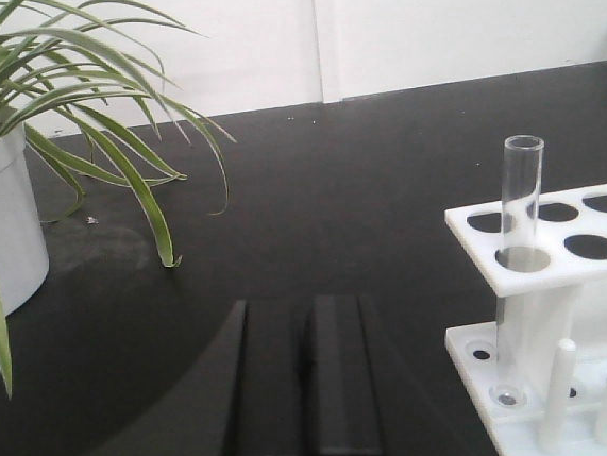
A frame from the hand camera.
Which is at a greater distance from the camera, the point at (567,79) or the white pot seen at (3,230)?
point at (567,79)
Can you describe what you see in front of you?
I see a dark surface with a long-leaved green plant in a white pot on the left, a white rack holding a clear tube on the right, and a pale wall behind.
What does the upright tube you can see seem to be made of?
It seems to be made of clear glass or transparent plastic.
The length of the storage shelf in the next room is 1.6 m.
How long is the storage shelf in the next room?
1.6 m
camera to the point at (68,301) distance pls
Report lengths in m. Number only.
0.408
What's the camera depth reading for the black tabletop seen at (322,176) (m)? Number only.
0.552
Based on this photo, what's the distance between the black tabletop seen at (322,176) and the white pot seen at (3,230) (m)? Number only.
0.300
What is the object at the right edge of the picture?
It is a white rack with round holes, holding a clear tube.
